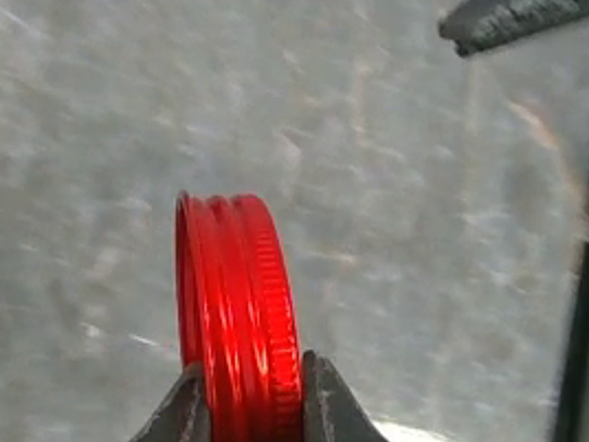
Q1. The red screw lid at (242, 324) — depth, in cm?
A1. Roughly 12 centimetres

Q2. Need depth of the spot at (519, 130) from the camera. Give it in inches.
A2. Roughly 20 inches

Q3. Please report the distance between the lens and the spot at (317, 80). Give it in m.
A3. Roughly 0.47 metres

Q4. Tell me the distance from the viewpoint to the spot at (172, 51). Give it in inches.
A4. Roughly 17 inches

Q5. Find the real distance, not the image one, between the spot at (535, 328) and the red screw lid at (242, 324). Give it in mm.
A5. Roughly 386 millimetres

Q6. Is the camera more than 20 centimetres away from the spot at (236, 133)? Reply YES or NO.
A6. YES

